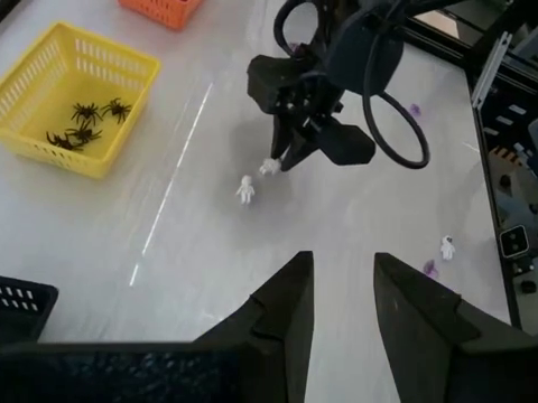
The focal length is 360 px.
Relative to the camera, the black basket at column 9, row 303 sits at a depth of 291 mm.
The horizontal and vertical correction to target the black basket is 257 mm left and 120 mm down.
